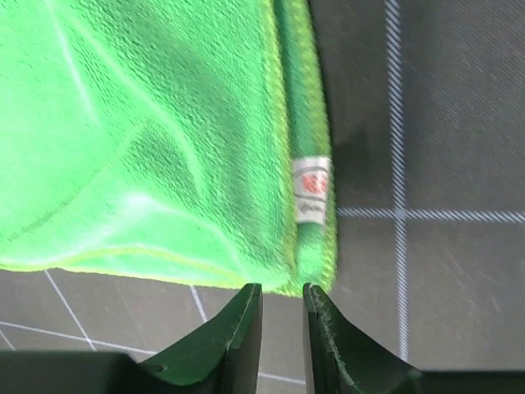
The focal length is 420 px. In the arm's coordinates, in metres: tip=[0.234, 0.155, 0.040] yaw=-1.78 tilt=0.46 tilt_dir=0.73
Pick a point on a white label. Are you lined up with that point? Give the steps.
White label: at (311, 171)
Where the gripper would land: (299, 262)
Gap right in the image ~ 0.002 m
Gap up in the image ~ 0.037 m
Image right, in the arm's axes = (cos(yaw), sin(yaw)) = (cos(-1.78), sin(-1.78)) = (-0.208, -0.978)
Image up, in the arm's axes = (-sin(yaw), cos(yaw)) = (0.978, -0.208)
Move = gap right * image right + gap up * image up = 0.002 * (-0.208, -0.978) + 0.037 * (0.978, -0.208) = (0.036, -0.010) m
Target = tip + move = (0.234, 0.155) + (0.036, -0.010) = (0.270, 0.145) m
Distance to move = sqrt(0.036**2 + (-0.010)**2) = 0.037 m
Lined up (within 0.02 m)? 0.037 >= 0.02, so no
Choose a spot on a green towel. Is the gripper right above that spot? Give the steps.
Green towel: at (130, 126)
Where the gripper would land: (299, 262)
Gap right in the image ~ -0.064 m
Gap up in the image ~ 0.048 m
Image right, in the arm's axes = (cos(yaw), sin(yaw)) = (cos(-1.78), sin(-1.78)) = (-0.208, -0.978)
Image up, in the arm's axes = (-sin(yaw), cos(yaw)) = (0.978, -0.208)
Move = gap right * image right + gap up * image up = -0.064 * (-0.208, -0.978) + 0.048 * (0.978, -0.208) = (0.060, 0.053) m
Target = tip + move = (0.234, 0.155) + (0.060, 0.053) = (0.294, 0.208) m
Distance to move = sqrt(0.060**2 + 0.053**2) = 0.080 m
Lined up (within 0.02 m)? 0.080 >= 0.02, so no
